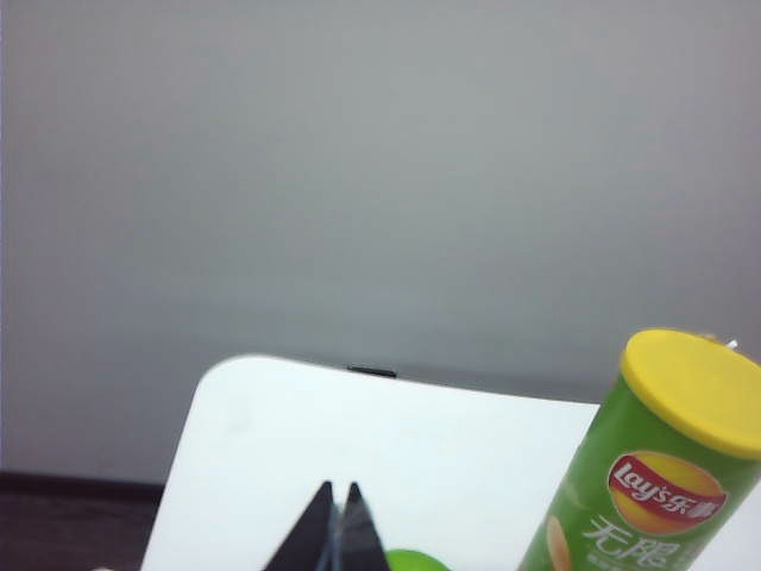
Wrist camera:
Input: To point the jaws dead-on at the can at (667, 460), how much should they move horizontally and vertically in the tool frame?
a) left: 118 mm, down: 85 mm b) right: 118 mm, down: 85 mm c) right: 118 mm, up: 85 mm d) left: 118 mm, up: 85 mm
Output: b)
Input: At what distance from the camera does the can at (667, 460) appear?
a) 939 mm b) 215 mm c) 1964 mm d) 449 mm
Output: b)
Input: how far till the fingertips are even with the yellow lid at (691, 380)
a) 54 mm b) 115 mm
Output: b)
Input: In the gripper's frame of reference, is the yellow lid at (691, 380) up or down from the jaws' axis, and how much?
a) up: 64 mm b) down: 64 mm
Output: b)
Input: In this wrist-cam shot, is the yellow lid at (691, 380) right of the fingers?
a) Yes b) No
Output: a)
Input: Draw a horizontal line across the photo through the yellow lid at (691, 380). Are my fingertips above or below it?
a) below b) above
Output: a)
